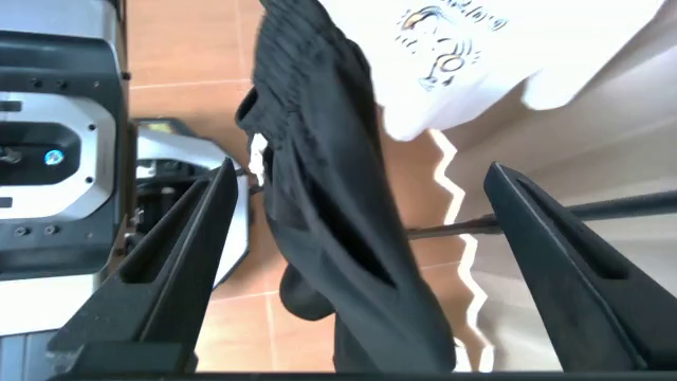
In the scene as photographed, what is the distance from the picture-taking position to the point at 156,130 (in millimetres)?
1018

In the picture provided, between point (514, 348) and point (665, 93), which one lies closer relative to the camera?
point (665, 93)

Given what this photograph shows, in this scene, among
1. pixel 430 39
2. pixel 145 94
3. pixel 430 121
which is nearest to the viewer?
pixel 430 39

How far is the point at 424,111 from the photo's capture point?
0.825 meters

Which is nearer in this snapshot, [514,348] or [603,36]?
[603,36]

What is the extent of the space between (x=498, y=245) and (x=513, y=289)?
144 millimetres

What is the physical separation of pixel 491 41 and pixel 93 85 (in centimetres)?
61.2

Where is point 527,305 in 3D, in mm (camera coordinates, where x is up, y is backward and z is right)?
(-348, -1002, 571)

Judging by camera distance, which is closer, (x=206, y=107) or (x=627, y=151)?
(x=627, y=151)

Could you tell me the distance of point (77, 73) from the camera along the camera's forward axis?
0.395 m

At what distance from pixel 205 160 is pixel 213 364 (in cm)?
70.3

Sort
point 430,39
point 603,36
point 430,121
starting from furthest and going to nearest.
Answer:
point 430,121, point 430,39, point 603,36

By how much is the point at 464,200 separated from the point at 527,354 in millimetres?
548

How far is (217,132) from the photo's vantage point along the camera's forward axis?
1.259 meters

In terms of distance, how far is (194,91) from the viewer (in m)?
1.269

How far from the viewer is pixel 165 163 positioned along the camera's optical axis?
3.342 ft

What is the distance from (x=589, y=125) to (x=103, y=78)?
3.055 ft

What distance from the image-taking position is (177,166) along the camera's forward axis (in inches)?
40.73

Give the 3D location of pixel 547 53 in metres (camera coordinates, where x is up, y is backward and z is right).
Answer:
(0.228, -0.561, 0.354)

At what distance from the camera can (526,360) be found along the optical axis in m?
1.026

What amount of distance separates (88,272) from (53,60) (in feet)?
0.822

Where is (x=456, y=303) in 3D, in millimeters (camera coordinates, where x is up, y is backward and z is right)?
(-432, -1273, 454)

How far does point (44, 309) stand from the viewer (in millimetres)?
321
